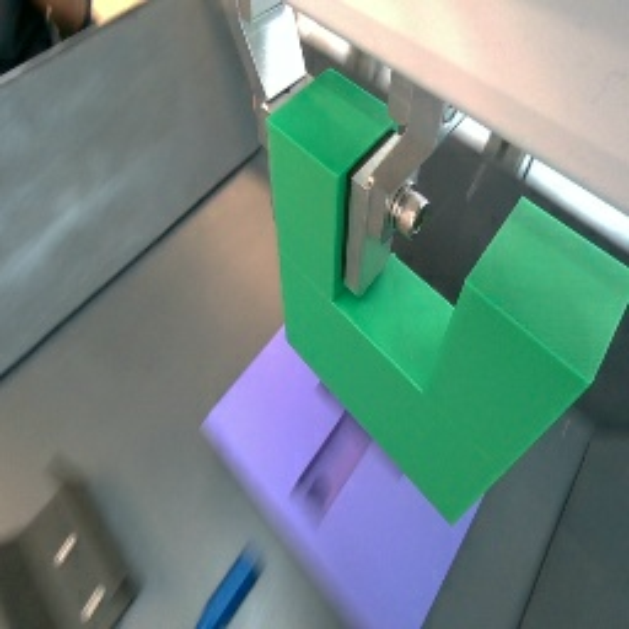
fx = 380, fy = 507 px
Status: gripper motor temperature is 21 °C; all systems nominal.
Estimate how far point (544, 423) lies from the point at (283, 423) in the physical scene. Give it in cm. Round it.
29 centimetres
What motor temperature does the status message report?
The reported gripper motor temperature is 21 °C.
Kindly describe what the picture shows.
A metal gripper holds a green U-shaped block above a purple piece with a slot, over a grey surface.
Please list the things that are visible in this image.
Green U-shaped block, metal gripper, purple slotted piece, blue object, dark metal bracket, grey surface.
